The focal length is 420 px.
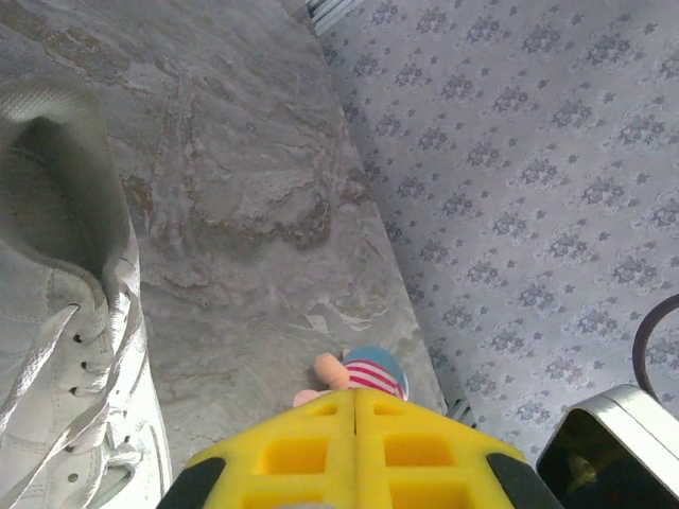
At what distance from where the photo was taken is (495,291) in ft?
2.159

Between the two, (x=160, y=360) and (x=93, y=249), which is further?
(x=160, y=360)

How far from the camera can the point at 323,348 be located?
45.3cm

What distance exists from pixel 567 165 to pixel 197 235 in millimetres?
506

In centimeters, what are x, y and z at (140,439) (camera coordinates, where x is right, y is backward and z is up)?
(-11.0, -22.3, -10.0)

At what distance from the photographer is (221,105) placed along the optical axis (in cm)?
44.6

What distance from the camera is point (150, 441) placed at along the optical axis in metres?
0.233

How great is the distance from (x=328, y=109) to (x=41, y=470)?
0.562 m

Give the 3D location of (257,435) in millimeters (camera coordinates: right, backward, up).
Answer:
(-15, -70, -31)

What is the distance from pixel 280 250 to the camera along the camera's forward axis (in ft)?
1.471

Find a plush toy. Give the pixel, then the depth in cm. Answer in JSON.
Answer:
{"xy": [357, 370], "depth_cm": 41.1}

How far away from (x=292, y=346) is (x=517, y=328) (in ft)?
1.299

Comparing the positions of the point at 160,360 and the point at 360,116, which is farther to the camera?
the point at 360,116

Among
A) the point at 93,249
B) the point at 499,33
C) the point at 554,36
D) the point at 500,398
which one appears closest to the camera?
the point at 93,249

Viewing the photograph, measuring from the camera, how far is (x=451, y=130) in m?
0.665

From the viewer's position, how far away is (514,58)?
1.978 feet

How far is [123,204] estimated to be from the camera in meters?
0.227

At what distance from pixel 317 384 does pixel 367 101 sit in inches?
20.21
